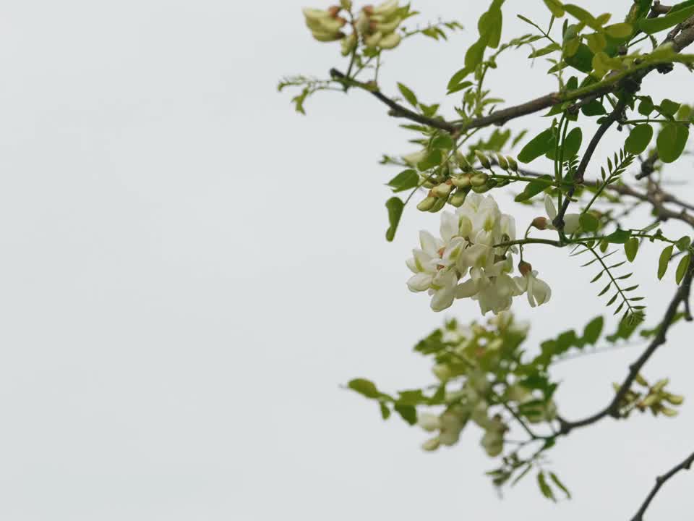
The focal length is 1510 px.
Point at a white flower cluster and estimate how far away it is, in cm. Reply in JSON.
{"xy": [474, 260], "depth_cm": 80.8}
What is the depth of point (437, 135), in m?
0.75
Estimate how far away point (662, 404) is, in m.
1.16
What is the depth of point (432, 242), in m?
0.83
